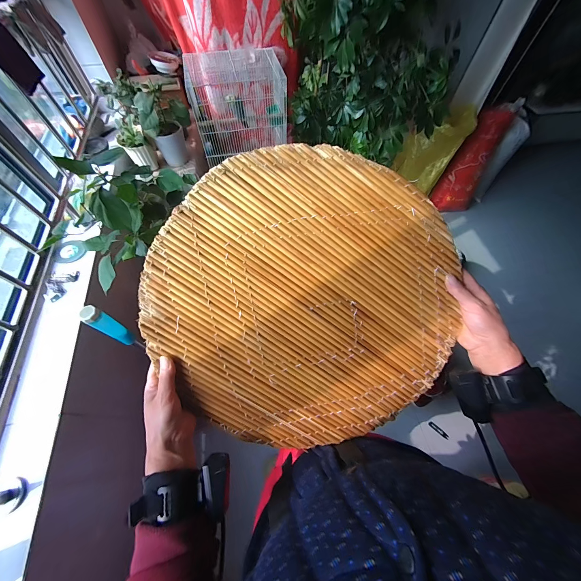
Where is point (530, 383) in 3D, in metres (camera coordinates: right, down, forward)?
(0.309, 0.119, 0.325)

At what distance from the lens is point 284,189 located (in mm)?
350

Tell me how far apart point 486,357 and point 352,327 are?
187mm

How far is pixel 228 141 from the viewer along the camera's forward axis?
1.515m

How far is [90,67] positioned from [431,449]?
2550mm

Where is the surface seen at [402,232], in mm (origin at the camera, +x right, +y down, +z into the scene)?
(161, -84, 365)

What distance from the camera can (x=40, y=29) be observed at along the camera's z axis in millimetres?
982

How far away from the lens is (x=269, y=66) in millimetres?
1289

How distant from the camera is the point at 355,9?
2.868 ft

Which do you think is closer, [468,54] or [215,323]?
[215,323]

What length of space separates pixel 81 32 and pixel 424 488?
2.021m

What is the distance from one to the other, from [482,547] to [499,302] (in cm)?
212.8

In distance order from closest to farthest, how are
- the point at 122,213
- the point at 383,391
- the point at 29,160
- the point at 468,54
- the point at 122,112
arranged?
the point at 383,391 → the point at 122,213 → the point at 29,160 → the point at 122,112 → the point at 468,54

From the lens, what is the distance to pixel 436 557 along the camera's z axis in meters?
0.159

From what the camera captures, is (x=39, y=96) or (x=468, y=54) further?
(x=468, y=54)

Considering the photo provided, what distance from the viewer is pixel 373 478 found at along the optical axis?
0.229 meters

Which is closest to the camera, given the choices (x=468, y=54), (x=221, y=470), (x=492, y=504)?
(x=492, y=504)

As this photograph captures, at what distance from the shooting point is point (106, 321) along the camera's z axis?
456mm

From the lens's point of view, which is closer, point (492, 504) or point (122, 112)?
point (492, 504)

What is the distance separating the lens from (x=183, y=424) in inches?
13.56

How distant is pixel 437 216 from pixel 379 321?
17.2 cm

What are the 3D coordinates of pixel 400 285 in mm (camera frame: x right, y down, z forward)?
(163, -8, 374)

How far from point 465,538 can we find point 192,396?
1.071 ft
